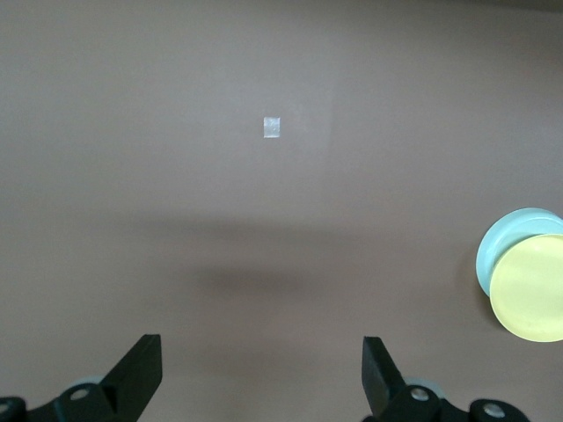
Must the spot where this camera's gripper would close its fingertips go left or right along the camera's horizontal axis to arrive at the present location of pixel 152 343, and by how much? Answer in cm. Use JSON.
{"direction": "left", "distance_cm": 4.4}

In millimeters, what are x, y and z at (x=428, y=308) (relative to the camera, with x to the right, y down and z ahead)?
(254, 164, 596)

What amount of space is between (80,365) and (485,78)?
811 mm

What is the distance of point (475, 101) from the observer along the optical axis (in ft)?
1.77

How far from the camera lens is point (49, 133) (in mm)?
503

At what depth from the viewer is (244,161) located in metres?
0.53

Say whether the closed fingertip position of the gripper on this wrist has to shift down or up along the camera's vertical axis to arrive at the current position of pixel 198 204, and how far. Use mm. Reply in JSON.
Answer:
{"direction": "up", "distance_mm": 79}

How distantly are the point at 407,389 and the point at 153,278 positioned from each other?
20.22 inches

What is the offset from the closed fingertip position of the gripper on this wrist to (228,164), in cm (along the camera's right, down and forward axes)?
(-7.6, -14.0, 36.5)

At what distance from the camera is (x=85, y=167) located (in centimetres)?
51.5

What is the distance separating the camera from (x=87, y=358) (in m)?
0.57

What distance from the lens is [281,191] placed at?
0.54 m

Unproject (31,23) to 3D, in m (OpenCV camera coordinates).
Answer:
(-0.355, -0.269, 0.476)

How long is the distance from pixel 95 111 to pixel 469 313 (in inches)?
27.63

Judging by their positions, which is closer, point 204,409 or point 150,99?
point 150,99

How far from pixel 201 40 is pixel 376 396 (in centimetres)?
51.4

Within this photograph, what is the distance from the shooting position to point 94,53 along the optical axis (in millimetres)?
488

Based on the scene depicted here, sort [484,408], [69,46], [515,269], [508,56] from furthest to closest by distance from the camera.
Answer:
[515,269], [508,56], [69,46], [484,408]

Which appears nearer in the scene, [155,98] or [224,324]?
[155,98]

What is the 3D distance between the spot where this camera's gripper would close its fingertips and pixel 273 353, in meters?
0.46

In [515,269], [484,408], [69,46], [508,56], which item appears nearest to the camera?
[484,408]

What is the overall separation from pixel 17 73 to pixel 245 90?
1.073ft

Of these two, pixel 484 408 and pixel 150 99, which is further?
pixel 150 99

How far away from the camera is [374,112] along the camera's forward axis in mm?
531

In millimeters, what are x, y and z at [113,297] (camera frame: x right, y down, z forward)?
(-280, 135, 554)

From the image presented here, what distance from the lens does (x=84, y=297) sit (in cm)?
55.1

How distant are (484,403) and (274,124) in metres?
0.47
